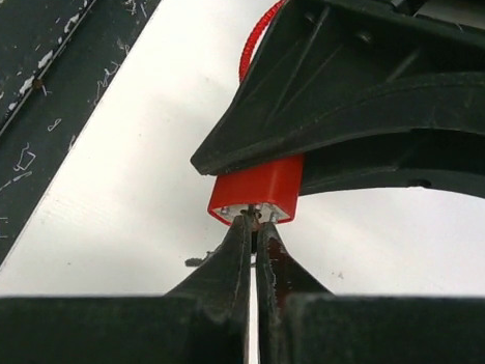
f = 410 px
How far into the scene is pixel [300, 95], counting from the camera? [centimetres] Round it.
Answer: 14 centimetres
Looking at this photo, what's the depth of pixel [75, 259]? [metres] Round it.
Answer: 0.28 metres
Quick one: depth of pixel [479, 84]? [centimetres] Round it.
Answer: 9 centimetres
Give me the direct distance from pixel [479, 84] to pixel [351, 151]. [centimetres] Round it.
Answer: 6 centimetres
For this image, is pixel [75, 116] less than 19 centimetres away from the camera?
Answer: no
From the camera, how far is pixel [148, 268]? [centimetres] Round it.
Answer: 30 centimetres
